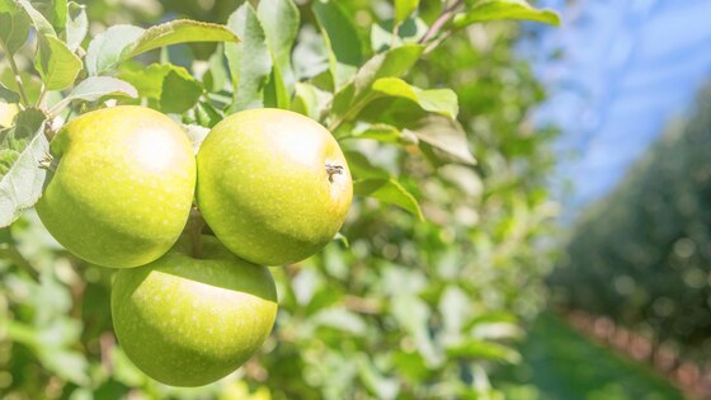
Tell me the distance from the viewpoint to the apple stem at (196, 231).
461 mm
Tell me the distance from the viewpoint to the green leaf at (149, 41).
441 mm
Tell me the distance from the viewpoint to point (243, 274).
453 mm
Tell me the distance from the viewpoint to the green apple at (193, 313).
439 mm
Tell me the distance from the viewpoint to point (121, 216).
413 mm
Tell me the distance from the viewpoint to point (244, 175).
423 mm
